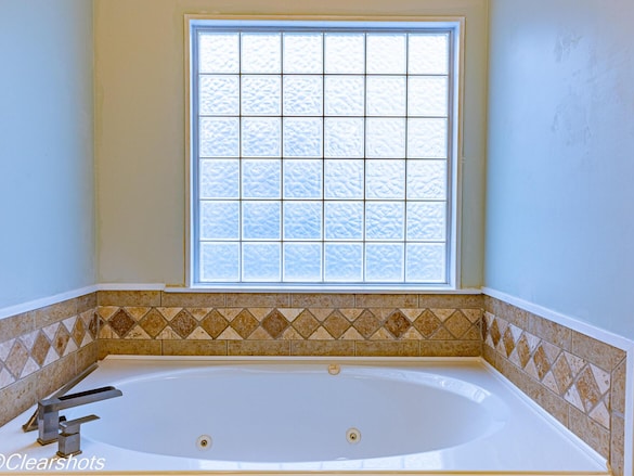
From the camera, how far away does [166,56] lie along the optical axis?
2.17m

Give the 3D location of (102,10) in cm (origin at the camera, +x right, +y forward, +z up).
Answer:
(-97, 216, 103)

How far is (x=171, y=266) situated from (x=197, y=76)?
90 cm

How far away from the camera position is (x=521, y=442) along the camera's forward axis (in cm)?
140

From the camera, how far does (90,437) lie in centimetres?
168

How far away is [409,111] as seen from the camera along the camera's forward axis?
7.41ft

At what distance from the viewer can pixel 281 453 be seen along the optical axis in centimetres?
204

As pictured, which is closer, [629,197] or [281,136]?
[629,197]

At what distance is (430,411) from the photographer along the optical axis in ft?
6.39

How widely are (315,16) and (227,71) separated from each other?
49 centimetres

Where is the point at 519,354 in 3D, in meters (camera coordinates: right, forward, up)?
(0.78, 1.79, -0.45)

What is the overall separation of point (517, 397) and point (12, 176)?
6.36 feet

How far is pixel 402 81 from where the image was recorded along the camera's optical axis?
7.43ft

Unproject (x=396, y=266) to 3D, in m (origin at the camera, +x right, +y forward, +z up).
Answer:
(0.38, 2.28, -0.14)

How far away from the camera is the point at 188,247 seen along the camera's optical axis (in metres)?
2.19

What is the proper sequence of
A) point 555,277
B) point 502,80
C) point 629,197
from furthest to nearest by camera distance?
point 502,80, point 555,277, point 629,197

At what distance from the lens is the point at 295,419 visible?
208cm

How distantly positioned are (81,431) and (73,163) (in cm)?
105

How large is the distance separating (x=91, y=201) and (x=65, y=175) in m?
0.23

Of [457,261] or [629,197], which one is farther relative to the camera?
[457,261]

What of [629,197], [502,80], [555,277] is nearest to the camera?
[629,197]

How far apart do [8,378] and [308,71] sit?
1.74 m

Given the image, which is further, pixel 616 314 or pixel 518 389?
pixel 518 389
